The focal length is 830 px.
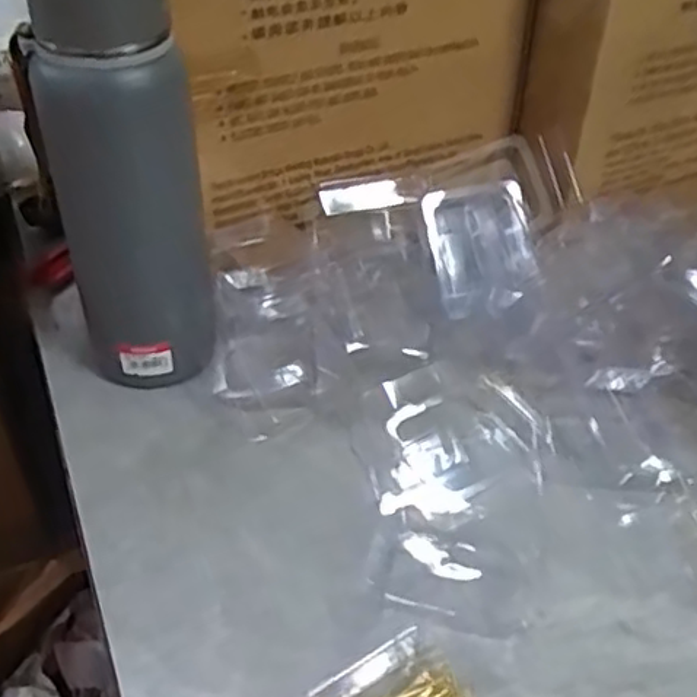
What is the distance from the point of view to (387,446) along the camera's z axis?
506mm

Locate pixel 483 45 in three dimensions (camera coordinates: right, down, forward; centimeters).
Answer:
(9.9, -22.1, 60.3)

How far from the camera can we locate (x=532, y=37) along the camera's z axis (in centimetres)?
61.6

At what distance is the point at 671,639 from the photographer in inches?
16.61

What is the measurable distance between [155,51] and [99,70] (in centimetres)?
2.9

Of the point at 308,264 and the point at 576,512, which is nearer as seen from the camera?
the point at 576,512

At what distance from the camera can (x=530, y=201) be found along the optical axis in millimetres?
687

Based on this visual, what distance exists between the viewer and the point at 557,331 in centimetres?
56.4

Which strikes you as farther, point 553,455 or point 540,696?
point 553,455

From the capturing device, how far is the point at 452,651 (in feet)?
1.339

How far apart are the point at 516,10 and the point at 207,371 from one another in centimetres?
34.0

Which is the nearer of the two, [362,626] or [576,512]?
[362,626]

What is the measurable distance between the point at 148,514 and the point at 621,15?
1.471 ft

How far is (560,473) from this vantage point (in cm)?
50.2

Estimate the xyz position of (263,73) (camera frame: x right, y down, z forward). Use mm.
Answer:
(-56, -180, 540)

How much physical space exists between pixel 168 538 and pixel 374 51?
0.348 metres

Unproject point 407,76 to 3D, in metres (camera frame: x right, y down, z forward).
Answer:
(0.042, -0.195, 0.591)

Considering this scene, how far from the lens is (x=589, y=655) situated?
41.3 centimetres

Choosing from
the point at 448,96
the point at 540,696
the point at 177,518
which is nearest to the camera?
the point at 540,696

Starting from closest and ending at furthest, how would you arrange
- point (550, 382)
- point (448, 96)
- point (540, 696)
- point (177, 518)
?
1. point (540, 696)
2. point (177, 518)
3. point (550, 382)
4. point (448, 96)

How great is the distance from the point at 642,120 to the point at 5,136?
53.6 centimetres

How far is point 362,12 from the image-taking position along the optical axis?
54.5 centimetres

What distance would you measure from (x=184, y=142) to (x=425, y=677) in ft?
0.976
